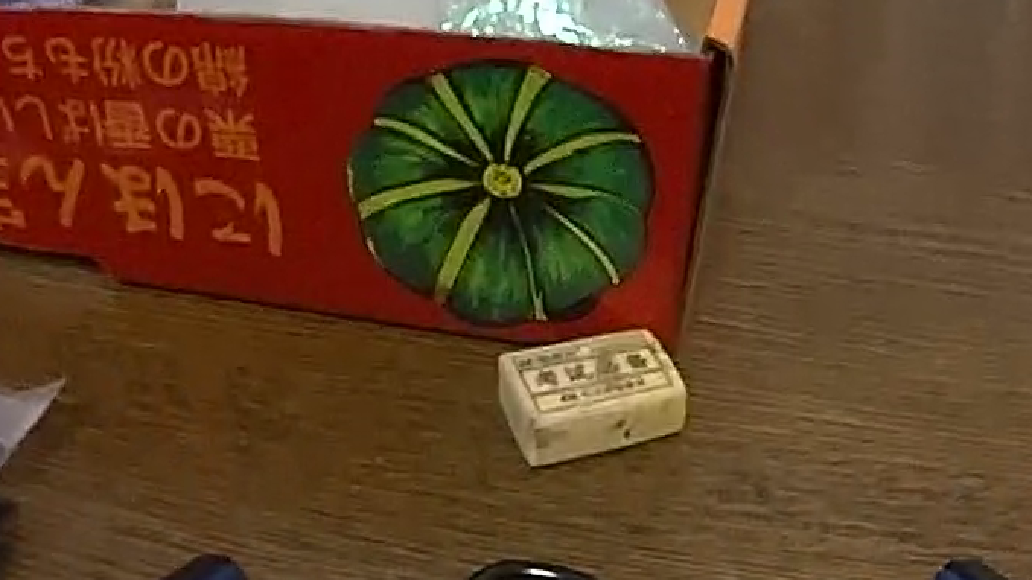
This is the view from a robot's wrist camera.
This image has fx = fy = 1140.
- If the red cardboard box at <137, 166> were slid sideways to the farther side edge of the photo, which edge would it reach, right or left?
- right
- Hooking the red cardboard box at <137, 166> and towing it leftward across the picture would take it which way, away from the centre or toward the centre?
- away from the centre
